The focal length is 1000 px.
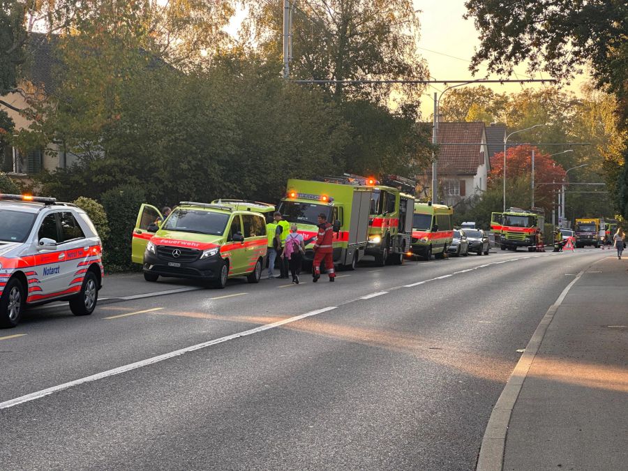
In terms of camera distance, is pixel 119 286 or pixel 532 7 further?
pixel 532 7

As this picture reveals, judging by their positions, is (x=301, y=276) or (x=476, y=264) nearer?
(x=301, y=276)

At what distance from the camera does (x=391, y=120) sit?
153 feet

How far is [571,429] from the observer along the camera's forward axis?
7.21m

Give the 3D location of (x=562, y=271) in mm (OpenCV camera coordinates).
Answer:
(8759, 1281, 35469)

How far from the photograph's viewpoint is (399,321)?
15.7 m

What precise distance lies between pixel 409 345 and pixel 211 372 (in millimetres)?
3467

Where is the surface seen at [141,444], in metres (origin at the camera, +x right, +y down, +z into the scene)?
(-1.15, 1.40, 6.73)

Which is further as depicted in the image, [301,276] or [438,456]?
[301,276]

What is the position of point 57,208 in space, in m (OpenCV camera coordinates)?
(-3.79, -0.39, 14.86)

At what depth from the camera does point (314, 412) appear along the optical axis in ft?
26.4

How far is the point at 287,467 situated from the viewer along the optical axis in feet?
20.4

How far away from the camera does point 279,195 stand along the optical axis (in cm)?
3519

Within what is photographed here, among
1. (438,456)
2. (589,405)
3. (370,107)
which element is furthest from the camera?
(370,107)

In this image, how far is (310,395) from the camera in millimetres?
8852

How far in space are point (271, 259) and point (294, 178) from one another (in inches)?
323

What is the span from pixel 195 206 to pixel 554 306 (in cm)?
907

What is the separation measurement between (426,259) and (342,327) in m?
33.0

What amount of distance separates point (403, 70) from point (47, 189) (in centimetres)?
2265

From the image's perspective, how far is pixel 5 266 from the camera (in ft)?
42.0

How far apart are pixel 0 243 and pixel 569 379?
770 centimetres

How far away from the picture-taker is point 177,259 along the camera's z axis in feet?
71.4

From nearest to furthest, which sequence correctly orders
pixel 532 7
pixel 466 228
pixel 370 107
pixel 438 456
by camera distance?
pixel 438 456
pixel 532 7
pixel 370 107
pixel 466 228
